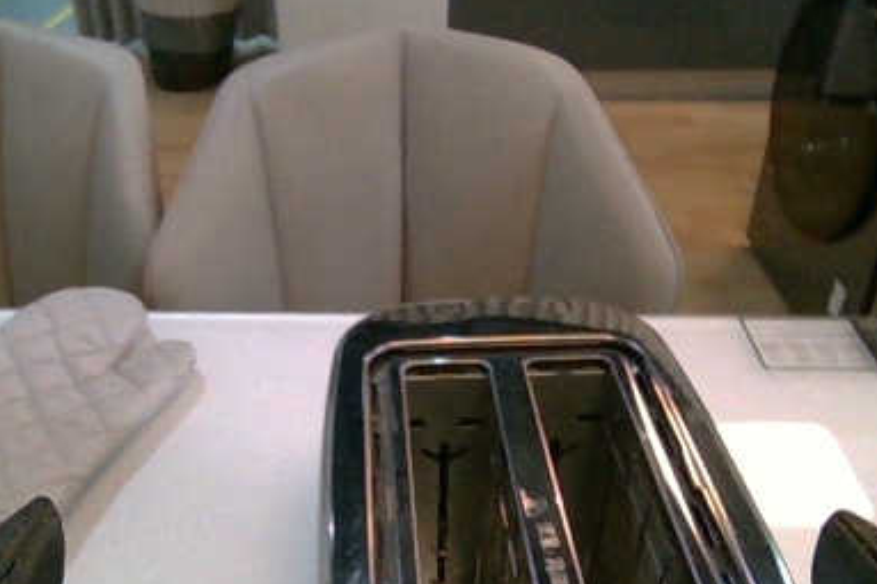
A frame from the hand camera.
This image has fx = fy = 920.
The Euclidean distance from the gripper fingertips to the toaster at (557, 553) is 216 mm.
